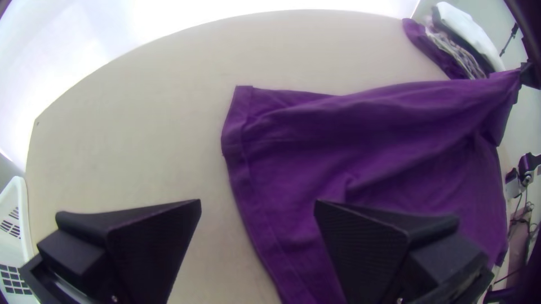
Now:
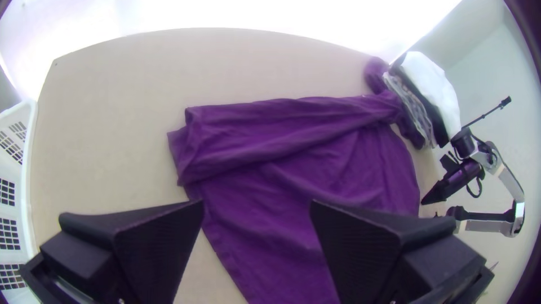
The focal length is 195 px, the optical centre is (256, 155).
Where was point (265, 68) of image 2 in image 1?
[331, 49]
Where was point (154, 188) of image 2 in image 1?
[255, 295]
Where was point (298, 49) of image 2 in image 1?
[345, 23]
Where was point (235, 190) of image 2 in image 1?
hidden
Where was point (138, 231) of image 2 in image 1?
on the gripper
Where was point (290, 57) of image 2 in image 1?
[345, 32]
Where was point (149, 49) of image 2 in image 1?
[156, 61]
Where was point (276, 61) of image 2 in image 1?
[336, 38]
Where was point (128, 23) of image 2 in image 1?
[118, 48]
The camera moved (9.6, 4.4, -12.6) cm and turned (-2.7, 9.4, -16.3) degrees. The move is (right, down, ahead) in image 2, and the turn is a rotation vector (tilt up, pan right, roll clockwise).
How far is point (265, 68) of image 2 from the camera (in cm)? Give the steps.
Same point in image 1: (331, 49)
Lens distortion: too large to triangulate
Depth by eye ~ 38.2 cm
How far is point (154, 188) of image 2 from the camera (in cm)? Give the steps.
Same point in image 1: (255, 295)
Lens distortion: too large to triangulate
Depth by eye ~ 24.2 cm
